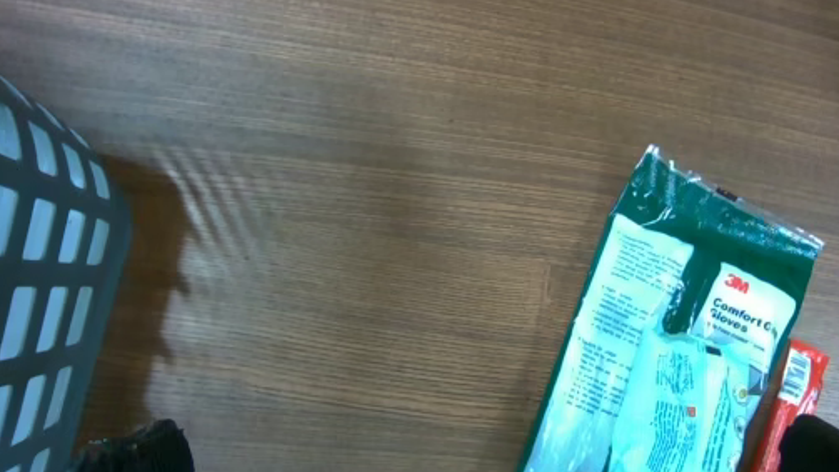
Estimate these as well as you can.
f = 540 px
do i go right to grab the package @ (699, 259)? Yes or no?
Yes
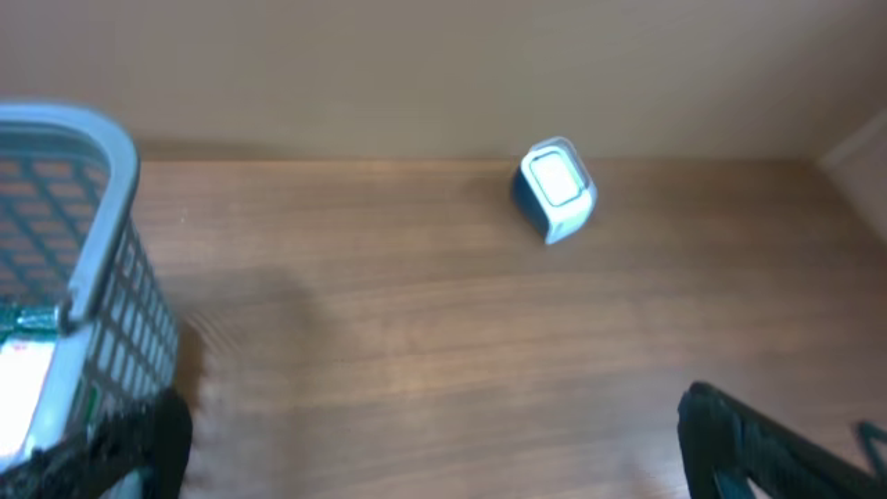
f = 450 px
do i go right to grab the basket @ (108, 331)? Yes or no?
No
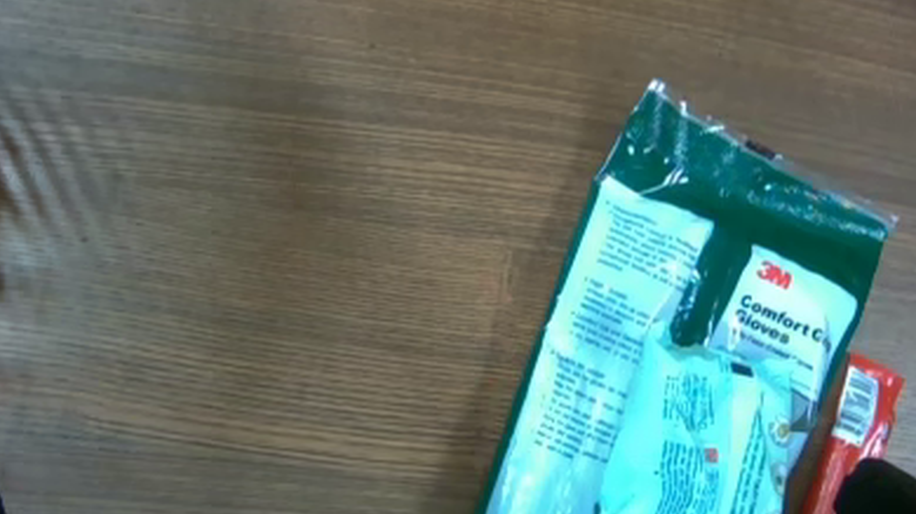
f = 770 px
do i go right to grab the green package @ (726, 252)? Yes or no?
Yes
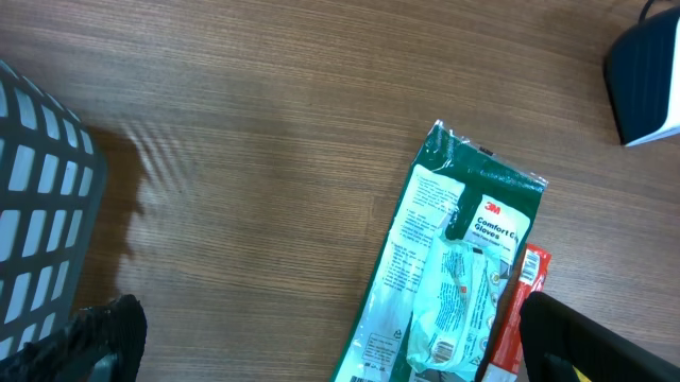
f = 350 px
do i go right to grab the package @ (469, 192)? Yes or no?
Yes
